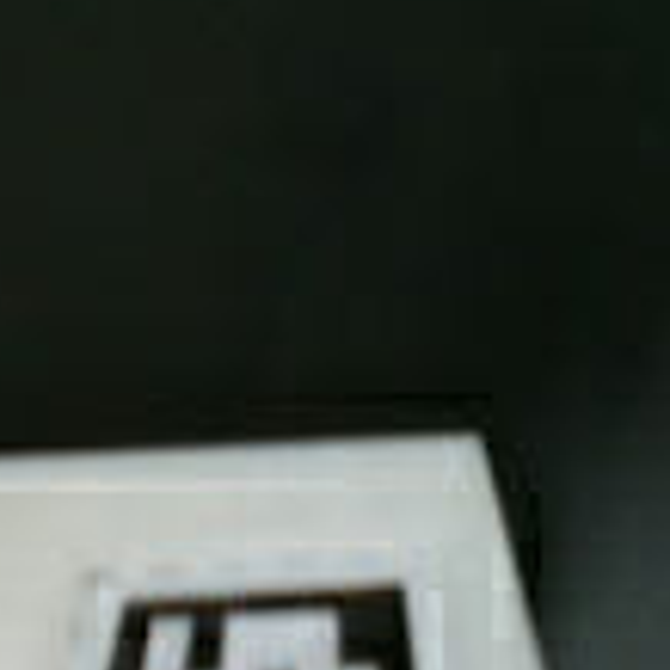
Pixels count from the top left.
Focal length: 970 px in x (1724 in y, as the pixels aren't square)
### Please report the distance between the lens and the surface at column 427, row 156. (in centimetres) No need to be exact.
9

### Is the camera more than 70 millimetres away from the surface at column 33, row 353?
Yep

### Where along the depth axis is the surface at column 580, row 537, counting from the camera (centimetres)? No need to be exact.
9

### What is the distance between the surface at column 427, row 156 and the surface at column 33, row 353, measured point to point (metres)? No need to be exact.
0.04

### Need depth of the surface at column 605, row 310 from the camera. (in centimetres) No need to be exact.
9

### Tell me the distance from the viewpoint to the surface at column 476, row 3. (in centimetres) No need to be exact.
9

